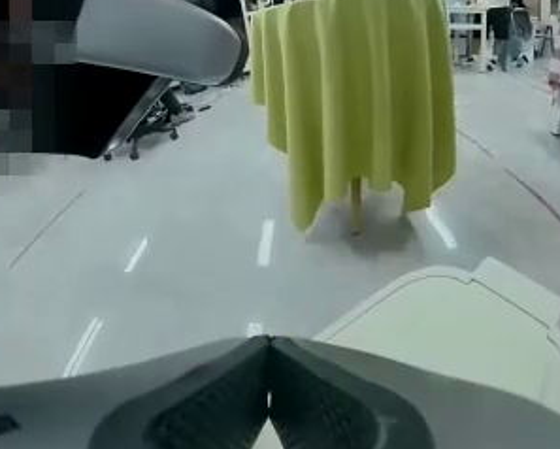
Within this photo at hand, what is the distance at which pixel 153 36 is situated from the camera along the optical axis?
0.080 m

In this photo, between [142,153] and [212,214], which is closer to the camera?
[212,214]

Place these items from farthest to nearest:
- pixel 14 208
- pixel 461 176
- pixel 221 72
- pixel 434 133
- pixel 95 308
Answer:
1. pixel 14 208
2. pixel 461 176
3. pixel 95 308
4. pixel 434 133
5. pixel 221 72

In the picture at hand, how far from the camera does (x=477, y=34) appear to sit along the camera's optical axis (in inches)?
111.27

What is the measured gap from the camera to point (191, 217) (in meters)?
1.207

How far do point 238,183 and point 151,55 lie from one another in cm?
132.3

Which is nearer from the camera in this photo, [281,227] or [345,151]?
[345,151]

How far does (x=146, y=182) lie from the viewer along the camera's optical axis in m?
1.615

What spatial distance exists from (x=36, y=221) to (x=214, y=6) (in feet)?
13.414

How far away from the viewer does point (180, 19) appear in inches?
3.18

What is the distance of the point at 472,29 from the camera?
2.667 metres

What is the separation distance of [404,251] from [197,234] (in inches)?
29.94

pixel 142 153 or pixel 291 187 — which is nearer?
pixel 291 187

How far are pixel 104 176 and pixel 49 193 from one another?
19.90 inches

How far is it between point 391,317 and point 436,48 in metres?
0.719

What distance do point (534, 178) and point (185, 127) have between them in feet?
8.503

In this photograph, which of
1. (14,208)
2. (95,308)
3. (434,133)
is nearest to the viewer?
(434,133)

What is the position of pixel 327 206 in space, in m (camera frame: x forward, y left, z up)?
(1.104, -0.185, 0.069)

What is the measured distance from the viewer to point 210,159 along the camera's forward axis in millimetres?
1708

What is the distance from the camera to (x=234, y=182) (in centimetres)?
140.6

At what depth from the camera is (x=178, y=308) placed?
0.823 metres

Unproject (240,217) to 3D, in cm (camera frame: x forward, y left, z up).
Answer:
(114.3, 16.0, 2.6)

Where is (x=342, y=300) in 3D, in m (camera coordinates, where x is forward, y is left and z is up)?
(0.753, -0.168, -0.207)
